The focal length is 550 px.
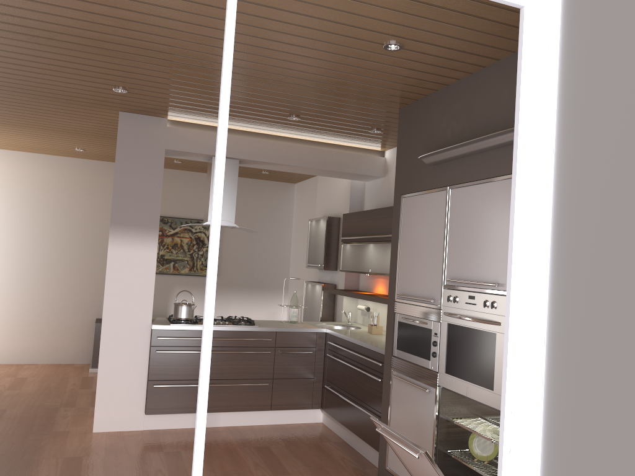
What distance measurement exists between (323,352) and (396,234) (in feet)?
5.67

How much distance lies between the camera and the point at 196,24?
2.82 metres

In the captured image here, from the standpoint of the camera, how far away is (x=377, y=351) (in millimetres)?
4198

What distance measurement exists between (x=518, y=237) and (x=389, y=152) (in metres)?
3.68

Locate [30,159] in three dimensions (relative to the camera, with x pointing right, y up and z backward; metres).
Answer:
(-3.69, 1.01, -7.07)

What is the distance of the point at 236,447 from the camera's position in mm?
4427

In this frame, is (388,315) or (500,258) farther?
(388,315)

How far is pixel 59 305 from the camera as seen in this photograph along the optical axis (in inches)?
282

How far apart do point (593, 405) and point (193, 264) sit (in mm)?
6407

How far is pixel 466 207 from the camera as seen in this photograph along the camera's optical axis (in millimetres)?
3234

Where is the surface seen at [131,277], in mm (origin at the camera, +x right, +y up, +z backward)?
(-1584, -341, -4689)

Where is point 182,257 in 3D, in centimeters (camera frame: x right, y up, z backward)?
(-189, -27, -770)

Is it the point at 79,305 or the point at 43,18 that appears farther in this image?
the point at 79,305

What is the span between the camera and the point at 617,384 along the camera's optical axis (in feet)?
6.57

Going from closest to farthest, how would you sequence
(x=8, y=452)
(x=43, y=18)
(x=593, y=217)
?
(x=593, y=217)
(x=43, y=18)
(x=8, y=452)

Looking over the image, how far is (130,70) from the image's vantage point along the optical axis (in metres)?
3.62

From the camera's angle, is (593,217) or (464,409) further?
(464,409)

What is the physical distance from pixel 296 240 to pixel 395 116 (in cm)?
401

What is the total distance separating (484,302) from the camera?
9.72ft

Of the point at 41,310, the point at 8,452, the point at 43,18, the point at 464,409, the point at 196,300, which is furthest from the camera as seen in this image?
the point at 196,300

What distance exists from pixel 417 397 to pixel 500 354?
90 cm

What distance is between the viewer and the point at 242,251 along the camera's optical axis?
26.3 feet

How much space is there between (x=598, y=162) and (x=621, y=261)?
1.23 feet
